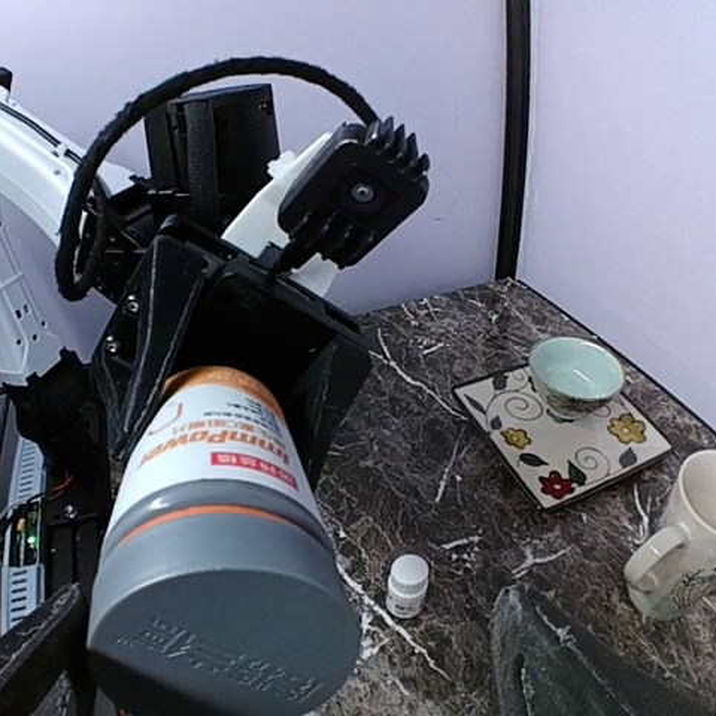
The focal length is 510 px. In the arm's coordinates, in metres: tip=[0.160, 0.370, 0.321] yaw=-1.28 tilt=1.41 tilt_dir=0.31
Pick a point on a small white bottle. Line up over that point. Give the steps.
Small white bottle: at (409, 570)
Spot straight below the gripper: (296, 618)
Error right in the image ≈ 0.067 m
Error up in the image ≈ 0.162 m
Image right, in the arm's axes = (cos(yaw), sin(yaw)) = (cos(-1.28), sin(-1.28)) = (0.287, -0.958)
Image up, in the arm's axes = (-sin(yaw), cos(yaw)) = (0.958, 0.287)
Move = error right × image right + error up × image up = 0.067 × (0.287, -0.958) + 0.162 × (0.958, 0.287) = (0.174, -0.018) m
Target = tip + move = (0.160, 0.370) + (0.174, -0.018) = (0.334, 0.352) m
Distance to move = √(0.174² + (-0.018)²) = 0.175 m
Already lined up (within 0.02 m)? 0.175 ≥ 0.02, so no
